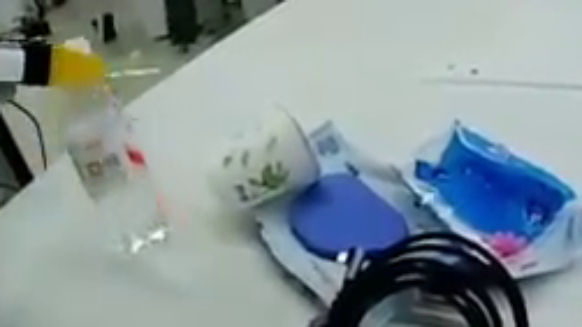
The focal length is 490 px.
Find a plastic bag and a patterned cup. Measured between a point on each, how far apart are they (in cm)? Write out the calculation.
Plastic bag: at (346, 216), depth ≈ 37.4 cm
Patterned cup: at (263, 158), depth ≈ 37.6 cm
Offset in the image plane ≈ 7.8 cm
Depth offset = 37.6 - 37.4 = 0.2 cm
Distance = sqrt(offset in the image plane^2 + depth offset^2) = sqrt(7.8^2 + 0.2^2) = 7.8 cm
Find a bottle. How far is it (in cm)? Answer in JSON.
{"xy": [114, 170], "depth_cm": 34.3}
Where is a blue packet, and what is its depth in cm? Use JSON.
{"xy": [502, 193], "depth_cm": 33.9}
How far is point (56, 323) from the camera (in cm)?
34.5
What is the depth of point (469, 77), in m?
0.569
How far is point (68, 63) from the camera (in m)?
0.276
